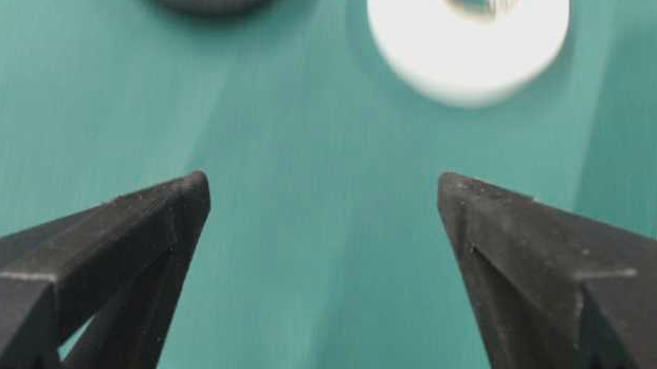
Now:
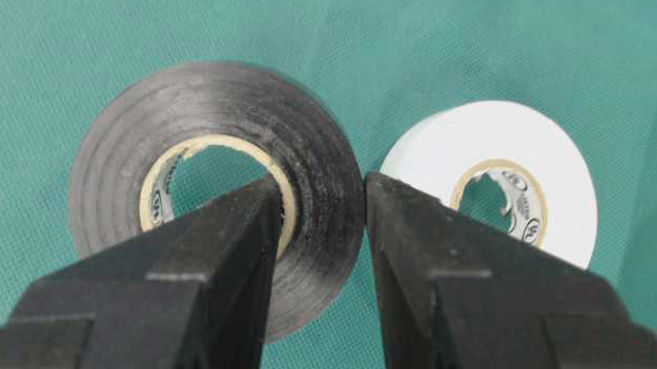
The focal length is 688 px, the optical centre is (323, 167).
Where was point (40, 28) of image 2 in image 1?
out of view
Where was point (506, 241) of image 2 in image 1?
on the gripper
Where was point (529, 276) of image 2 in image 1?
on the gripper
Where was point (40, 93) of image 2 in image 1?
out of view
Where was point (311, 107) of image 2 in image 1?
out of view
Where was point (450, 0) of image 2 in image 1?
out of view
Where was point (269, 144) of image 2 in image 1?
out of view
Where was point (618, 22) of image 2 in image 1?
out of view
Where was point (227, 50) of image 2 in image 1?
out of view
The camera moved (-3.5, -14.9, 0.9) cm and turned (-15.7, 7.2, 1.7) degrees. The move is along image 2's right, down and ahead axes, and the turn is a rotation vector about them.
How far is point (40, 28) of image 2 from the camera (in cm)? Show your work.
In image 1: out of view, so can't triangulate
Estimated depth: about 20.6 cm
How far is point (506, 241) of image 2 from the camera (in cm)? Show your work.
In image 1: it moves with the camera, so can't triangulate
Estimated depth: about 9.8 cm
